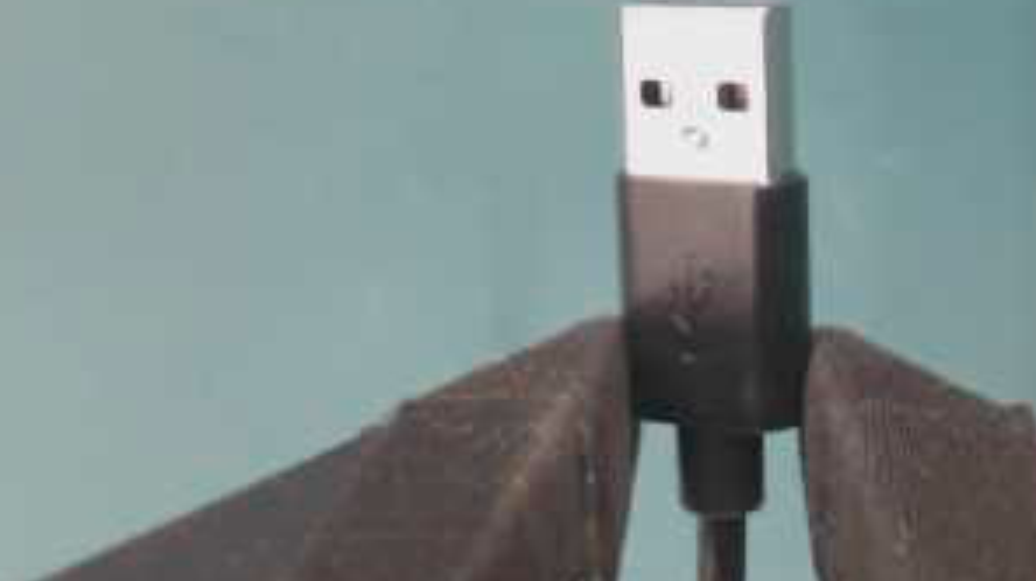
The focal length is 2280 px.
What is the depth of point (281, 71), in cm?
22.5
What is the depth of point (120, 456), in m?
0.23
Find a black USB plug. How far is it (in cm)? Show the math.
Pixel: (708, 183)
Opposite edges: (621, 261), (806, 255)
Size in the image = √((806 − 621)² + (261 − 255)²) = 185 px
Real size ≈ 1.3 cm
Distance = focal length × real size ÷ size in the image = 2280 × 1.3 ÷ 185 = 16.0 cm
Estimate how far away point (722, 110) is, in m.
0.16
